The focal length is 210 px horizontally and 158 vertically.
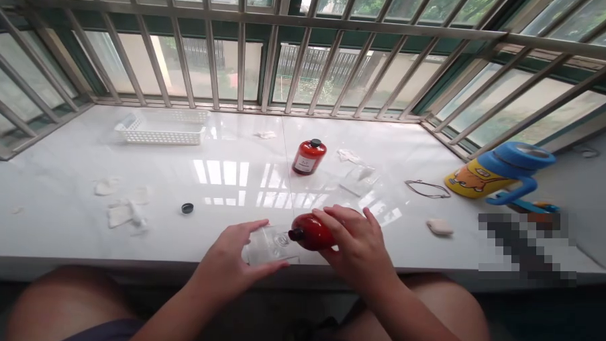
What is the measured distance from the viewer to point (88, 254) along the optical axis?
37.4cm

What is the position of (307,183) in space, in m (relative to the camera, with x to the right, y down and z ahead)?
(0.008, 0.046, 0.617)

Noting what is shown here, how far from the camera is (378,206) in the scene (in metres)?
1.400

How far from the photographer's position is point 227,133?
2.902ft

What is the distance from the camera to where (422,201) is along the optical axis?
122.3cm

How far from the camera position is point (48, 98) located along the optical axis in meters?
1.064

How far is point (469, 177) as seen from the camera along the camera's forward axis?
25.98 inches

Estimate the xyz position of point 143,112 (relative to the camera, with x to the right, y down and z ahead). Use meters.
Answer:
(-0.560, -0.261, 0.606)

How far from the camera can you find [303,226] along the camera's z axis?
37.2 centimetres

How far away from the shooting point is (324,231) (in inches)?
14.48

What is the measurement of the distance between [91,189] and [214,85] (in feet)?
1.845

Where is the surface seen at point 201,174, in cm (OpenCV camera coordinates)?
(-62.5, 3.8, 120.7)

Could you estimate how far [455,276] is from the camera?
69.6 cm

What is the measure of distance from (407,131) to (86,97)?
4.367ft
